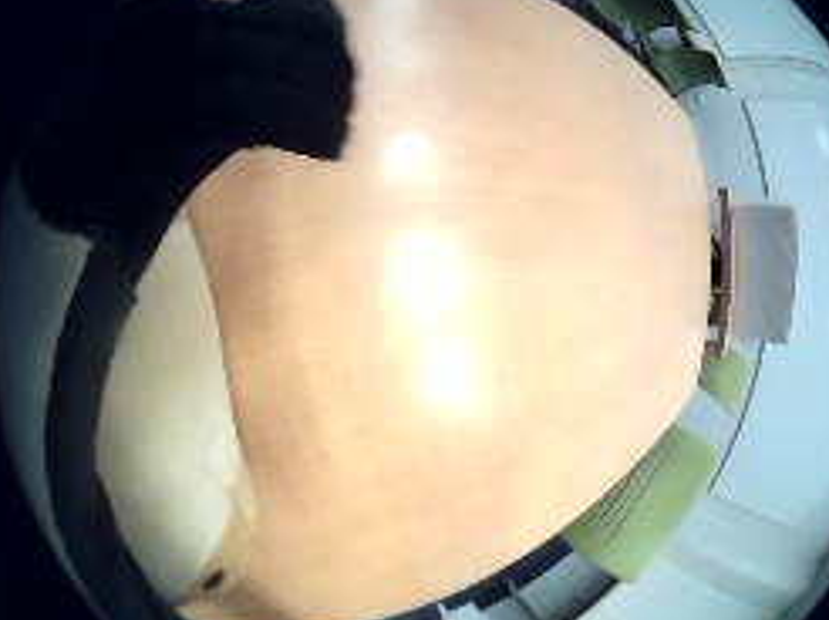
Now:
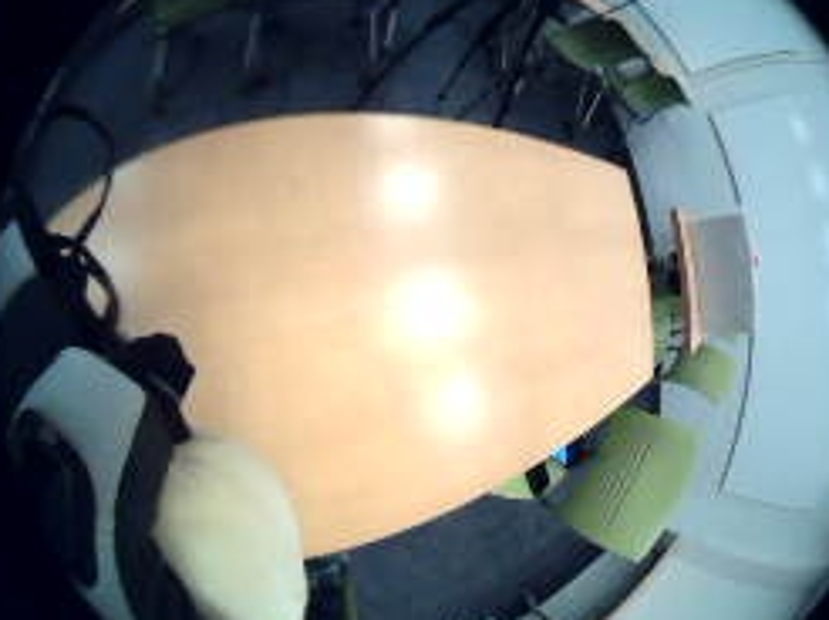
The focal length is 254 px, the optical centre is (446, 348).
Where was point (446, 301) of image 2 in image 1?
[409, 279]
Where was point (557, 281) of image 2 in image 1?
[645, 257]
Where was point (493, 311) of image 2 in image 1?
[538, 312]
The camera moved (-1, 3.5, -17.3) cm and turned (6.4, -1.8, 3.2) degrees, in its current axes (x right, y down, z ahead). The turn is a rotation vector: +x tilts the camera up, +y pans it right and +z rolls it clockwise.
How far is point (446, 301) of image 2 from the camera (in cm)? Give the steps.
Same point in image 1: (409, 279)
Lens distortion: small
Without the rotation = (409, 279) rotated by (-6.4, 1.8, -3.2) degrees = (415, 311)
Disparity in x = 415 - 446 = -31 px
Pixels from centre = 415 - 446 = -31 px
Depth = (focal length · move right - pixels from centre · move ahead) / disparity = (254 · (-1) - (-31) · (-17.3)) / (-31) = (-254 - 536.3) / (-31) = -790.3 / (-31) = 25.5 cm
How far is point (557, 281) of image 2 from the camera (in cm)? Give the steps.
Same point in image 1: (645, 257)
Lens distortion: too large to triangulate
Depth ≈ 31.4 cm
